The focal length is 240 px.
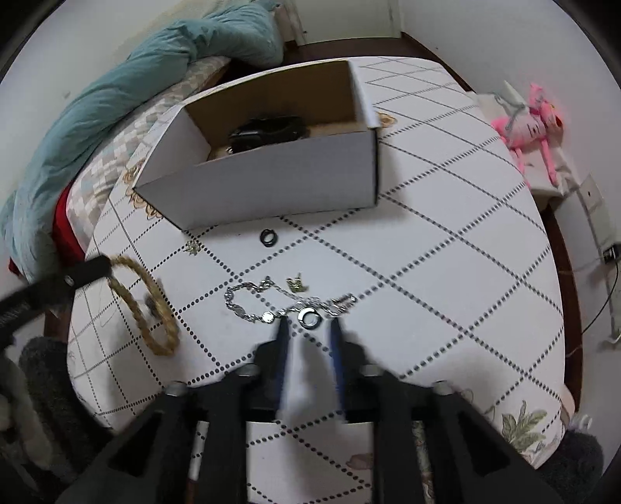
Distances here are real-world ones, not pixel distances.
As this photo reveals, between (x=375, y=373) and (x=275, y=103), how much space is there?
23.8 centimetres

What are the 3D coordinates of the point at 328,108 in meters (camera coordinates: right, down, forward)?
(0.019, -0.154, 0.202)

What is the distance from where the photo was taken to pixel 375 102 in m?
0.224

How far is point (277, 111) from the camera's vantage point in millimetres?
206

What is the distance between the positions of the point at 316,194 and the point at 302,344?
0.327 ft

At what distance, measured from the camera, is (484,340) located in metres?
0.117

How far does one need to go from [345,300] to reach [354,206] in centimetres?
6.9

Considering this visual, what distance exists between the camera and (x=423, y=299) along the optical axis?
0.138m

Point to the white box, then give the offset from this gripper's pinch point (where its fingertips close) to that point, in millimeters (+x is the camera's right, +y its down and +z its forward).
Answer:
(271, 182), offset (-25, -89, 19)

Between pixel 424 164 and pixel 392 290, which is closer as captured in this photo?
pixel 392 290

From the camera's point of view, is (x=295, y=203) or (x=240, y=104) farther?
(x=240, y=104)

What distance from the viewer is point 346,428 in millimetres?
118

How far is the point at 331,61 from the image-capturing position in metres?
0.153

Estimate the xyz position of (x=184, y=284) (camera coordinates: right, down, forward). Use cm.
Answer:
(-10.4, 1.8, 18.2)

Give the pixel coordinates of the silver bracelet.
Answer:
[248,306]

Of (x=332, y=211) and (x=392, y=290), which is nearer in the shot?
(x=392, y=290)

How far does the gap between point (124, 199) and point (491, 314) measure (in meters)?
0.441

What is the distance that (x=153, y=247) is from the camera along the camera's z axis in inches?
8.23

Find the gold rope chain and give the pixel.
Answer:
(145, 306)

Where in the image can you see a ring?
[309,317]

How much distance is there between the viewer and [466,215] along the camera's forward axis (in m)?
0.151
